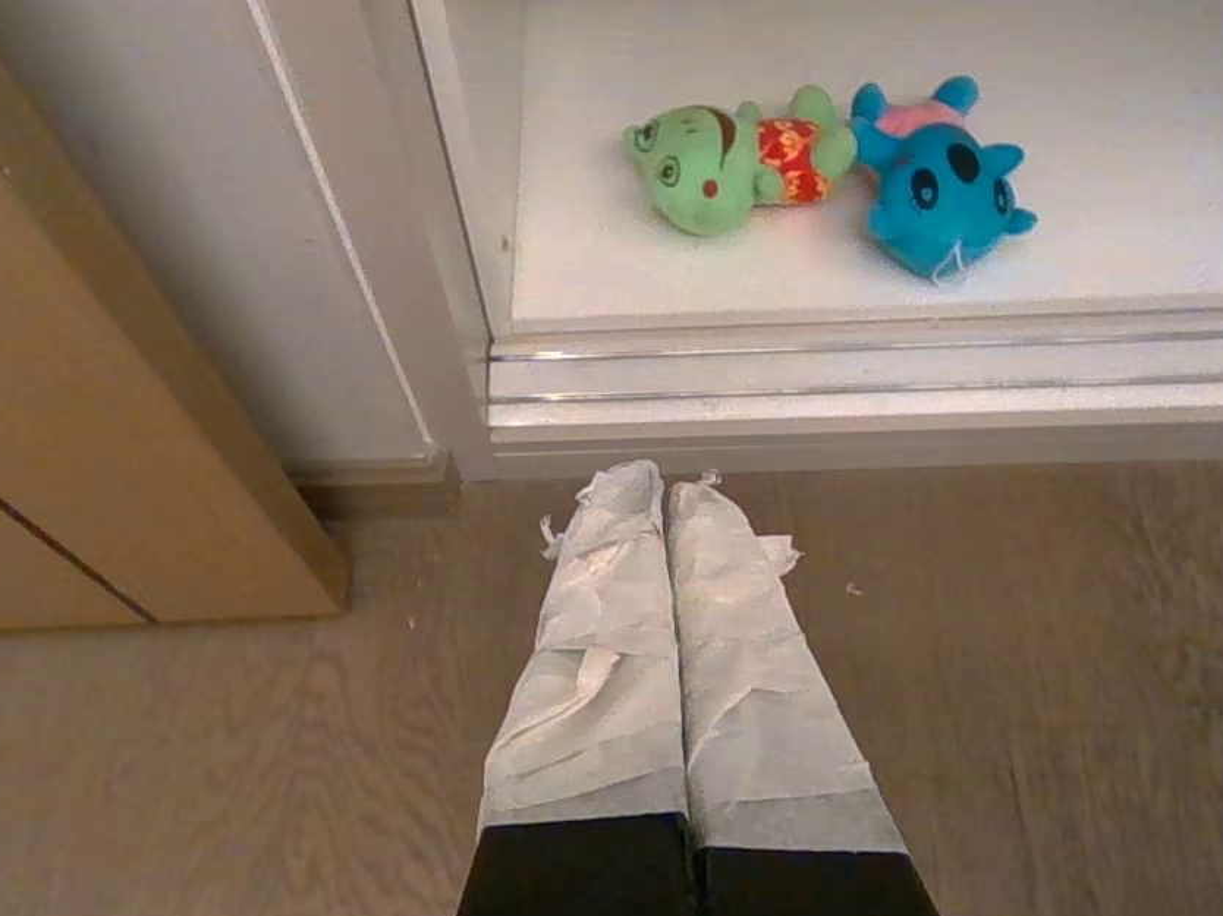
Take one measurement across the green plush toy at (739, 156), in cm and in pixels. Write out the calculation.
Physical size ~ 18.2 cm
Edge pixels: (647, 188), (844, 121)
Size in the image = sqrt((844 - 647)**2 + (188 - 121)**2) = 208 px
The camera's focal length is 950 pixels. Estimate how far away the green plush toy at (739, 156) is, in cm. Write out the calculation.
Distance from the camera = focal length * physical size / size in the image = 950 * 18.2 / 208 = 83.1 cm
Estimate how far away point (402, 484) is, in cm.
80.5
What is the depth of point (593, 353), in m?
0.82
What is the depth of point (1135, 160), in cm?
85.0
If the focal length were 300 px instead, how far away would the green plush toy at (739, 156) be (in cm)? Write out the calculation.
Distance from the camera = focal length * physical size / size in the image = 300 * 18.2 / 208 = 26.2 cm
